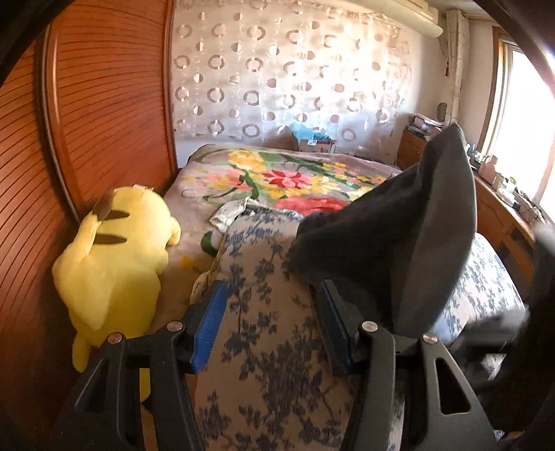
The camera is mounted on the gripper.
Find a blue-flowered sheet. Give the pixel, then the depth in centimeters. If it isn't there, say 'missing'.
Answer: (271, 312), 22 centimetres
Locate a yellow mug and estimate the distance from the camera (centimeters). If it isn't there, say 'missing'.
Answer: missing
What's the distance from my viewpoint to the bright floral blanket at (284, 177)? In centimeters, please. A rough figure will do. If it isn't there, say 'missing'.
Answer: about 99 centimetres
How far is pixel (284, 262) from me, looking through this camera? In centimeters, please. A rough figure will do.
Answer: about 28 centimetres
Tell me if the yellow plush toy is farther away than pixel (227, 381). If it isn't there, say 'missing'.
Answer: yes
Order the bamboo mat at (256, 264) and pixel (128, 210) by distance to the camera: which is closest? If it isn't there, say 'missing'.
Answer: missing
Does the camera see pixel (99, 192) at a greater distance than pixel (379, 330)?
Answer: yes
